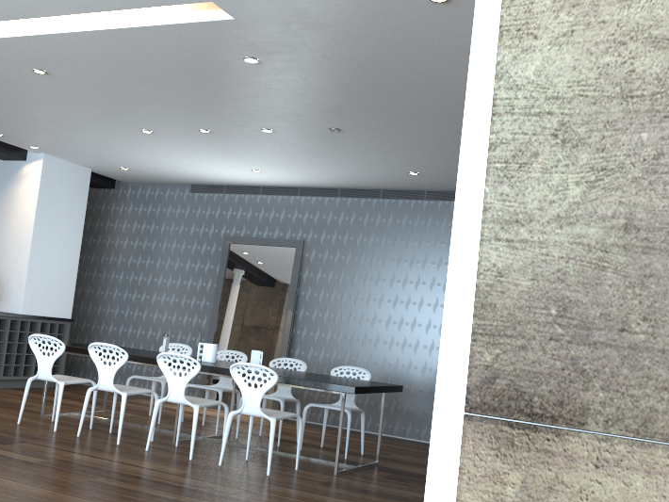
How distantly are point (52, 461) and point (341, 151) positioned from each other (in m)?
4.27

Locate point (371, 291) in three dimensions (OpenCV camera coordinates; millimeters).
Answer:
(455, 500, 10369)

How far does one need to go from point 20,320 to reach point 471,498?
967 cm

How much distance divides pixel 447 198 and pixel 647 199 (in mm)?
8834

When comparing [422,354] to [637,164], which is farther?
[422,354]

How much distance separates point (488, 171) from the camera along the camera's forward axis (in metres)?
1.65

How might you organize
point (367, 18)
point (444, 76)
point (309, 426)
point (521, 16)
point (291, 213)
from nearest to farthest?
point (521, 16)
point (367, 18)
point (444, 76)
point (309, 426)
point (291, 213)

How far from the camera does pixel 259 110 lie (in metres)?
7.30

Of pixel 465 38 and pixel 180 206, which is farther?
pixel 180 206

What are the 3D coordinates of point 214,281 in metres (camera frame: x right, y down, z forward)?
(-1.63, 0.41, 11.28)

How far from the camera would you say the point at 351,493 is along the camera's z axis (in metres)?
6.10

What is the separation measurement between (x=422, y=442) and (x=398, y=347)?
114 centimetres

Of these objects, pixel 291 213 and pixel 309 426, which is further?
pixel 291 213

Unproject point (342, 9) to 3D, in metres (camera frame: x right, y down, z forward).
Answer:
(0.05, -1.40, 4.86)

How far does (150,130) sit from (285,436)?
11.5 ft

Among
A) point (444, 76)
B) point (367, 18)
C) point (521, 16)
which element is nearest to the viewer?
point (521, 16)

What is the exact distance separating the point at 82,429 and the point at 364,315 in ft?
13.0

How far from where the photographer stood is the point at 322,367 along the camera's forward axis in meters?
10.5

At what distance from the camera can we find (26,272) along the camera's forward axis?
33.7 feet

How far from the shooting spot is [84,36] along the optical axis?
5753 mm

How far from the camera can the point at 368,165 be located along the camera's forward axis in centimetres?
915

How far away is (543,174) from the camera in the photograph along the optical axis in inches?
63.1

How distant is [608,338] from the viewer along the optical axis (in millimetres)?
1519
